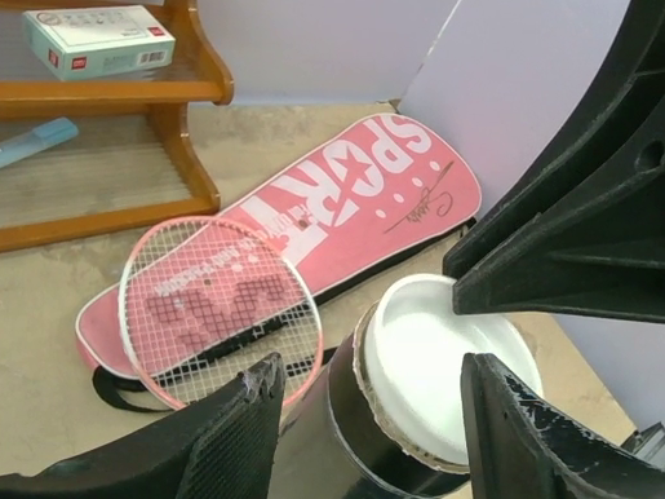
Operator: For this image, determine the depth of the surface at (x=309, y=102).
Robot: 94.8cm
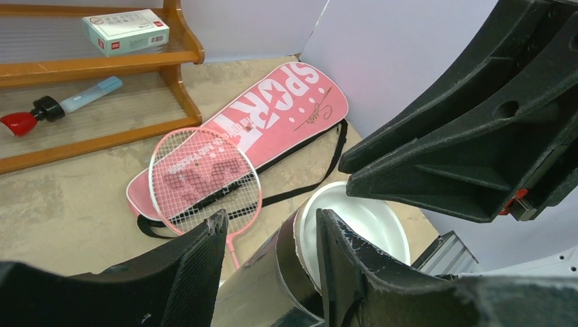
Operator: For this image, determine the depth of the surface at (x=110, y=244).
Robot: 44.9cm
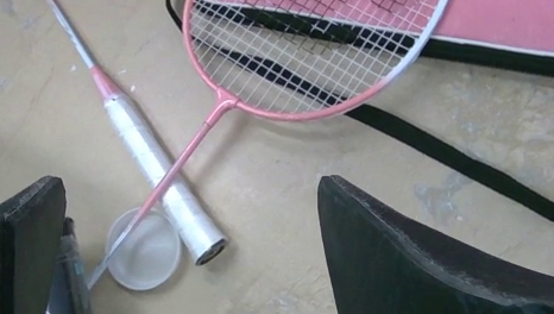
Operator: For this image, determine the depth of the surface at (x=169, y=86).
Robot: 45.3cm
